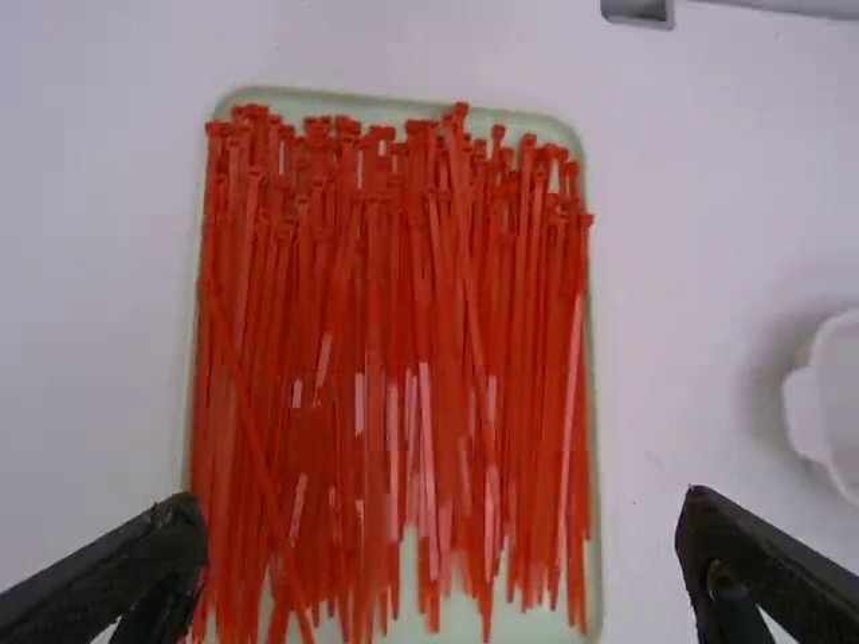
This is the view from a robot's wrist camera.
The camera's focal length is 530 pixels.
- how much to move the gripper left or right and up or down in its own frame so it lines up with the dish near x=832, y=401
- 30.0 centimetres right; 15.4 centimetres down
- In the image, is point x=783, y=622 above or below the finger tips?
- below
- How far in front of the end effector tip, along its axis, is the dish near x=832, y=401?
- ~26.2 centimetres
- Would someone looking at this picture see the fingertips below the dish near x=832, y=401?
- yes
